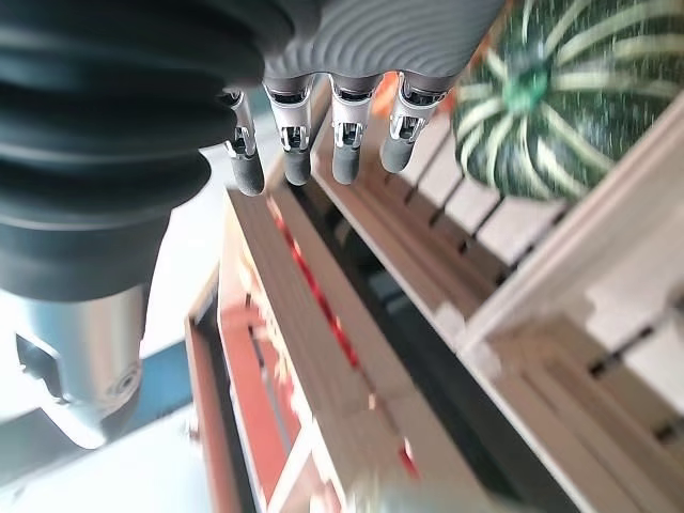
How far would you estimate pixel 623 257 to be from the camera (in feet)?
0.94

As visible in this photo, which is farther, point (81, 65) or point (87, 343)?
point (87, 343)

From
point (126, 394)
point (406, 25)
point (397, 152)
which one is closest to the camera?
point (406, 25)

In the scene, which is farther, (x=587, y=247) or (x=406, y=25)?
(x=587, y=247)

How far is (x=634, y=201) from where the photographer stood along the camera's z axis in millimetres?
214

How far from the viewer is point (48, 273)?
0.06 m

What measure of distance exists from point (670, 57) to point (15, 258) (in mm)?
346

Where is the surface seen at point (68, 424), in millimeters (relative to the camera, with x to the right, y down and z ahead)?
(-78, 46, 103)

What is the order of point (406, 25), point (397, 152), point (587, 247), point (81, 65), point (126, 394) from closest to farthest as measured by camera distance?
point (81, 65), point (406, 25), point (126, 394), point (397, 152), point (587, 247)

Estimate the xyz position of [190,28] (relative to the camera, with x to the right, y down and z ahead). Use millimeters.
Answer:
(-18, -33, 46)

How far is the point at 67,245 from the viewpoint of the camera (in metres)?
0.06

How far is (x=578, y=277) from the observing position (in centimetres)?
27.6

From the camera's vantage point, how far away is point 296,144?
16.5 centimetres

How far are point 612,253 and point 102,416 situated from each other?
1.124 feet

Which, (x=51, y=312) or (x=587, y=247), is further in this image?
(x=587, y=247)

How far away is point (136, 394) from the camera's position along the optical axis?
0.11 m

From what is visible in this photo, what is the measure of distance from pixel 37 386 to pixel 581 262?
1.038 feet

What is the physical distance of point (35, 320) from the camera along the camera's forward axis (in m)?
0.07

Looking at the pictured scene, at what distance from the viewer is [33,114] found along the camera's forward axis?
0.139 feet

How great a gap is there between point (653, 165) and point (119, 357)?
0.895 ft

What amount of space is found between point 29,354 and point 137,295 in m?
0.03

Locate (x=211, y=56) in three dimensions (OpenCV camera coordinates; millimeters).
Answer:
(-17, -33, 51)

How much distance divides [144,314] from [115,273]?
24 mm
